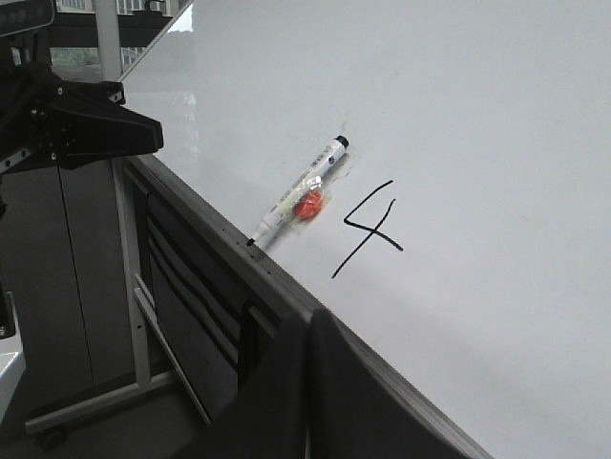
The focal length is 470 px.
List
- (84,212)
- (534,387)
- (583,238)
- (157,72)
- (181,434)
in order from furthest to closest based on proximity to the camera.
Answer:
(181,434), (84,212), (157,72), (583,238), (534,387)

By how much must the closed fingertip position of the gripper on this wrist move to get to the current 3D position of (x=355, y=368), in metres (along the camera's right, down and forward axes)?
(0.008, -0.005, -0.033)

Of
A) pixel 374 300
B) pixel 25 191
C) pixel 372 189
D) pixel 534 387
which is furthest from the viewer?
pixel 25 191

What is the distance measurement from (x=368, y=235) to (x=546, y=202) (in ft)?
0.418

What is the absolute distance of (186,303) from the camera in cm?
74.1

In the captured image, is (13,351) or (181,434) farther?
(181,434)

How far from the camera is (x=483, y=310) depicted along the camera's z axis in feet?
0.947

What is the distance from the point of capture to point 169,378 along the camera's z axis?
1.320 meters

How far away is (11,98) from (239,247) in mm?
216

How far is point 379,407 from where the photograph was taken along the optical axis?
0.072 m

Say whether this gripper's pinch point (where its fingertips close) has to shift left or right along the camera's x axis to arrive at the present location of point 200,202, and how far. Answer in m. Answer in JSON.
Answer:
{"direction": "left", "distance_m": 0.124}

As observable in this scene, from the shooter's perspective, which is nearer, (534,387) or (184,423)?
(534,387)

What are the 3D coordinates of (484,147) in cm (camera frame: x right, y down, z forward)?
(13.1, -5.4, 35.2)

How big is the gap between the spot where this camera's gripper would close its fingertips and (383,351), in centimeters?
20.8

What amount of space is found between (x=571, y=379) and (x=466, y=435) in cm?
6.3

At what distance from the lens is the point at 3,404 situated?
42.9 centimetres

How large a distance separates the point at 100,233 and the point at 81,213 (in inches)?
2.61

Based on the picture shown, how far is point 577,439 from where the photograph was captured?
0.757ft

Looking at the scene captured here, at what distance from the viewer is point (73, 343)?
1.192 metres

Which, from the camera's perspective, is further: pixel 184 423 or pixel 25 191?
pixel 184 423

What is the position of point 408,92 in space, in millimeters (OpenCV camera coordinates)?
(91, -117, 431)

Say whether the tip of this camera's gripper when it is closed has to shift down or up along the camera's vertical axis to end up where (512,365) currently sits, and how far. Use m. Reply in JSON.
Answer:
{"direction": "down", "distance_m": 0.050}

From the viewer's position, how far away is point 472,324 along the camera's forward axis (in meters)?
0.288

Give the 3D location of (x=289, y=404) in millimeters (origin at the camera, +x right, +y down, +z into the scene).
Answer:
(-3, 29, 73)

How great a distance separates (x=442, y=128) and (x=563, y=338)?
0.631 feet

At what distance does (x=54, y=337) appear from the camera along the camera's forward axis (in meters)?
1.160

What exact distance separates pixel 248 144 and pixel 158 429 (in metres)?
1.079
